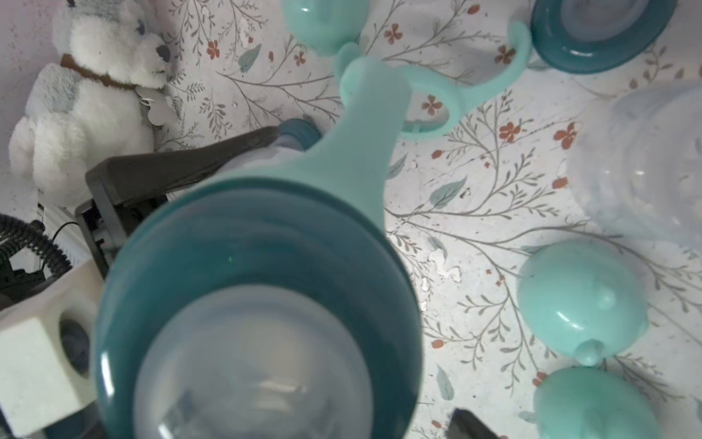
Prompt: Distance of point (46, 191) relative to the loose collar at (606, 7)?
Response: approximately 47.0 cm

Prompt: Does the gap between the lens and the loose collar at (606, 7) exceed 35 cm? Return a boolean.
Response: false

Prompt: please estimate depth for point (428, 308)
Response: approximately 32.1 cm

